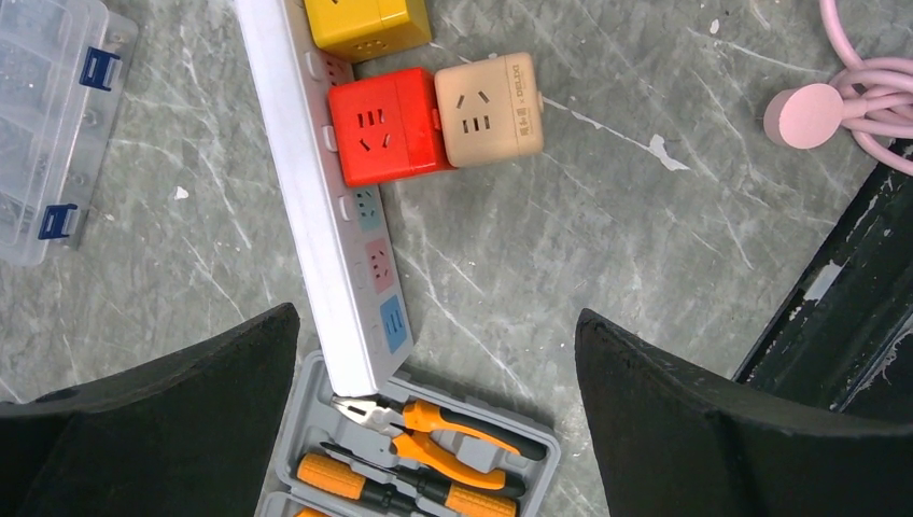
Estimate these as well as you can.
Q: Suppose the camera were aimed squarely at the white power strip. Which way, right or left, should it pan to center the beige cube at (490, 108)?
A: Right.
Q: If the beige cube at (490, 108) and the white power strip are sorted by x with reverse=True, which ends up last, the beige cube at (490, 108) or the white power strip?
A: The white power strip.
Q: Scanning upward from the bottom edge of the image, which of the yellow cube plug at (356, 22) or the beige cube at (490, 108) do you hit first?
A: The beige cube.
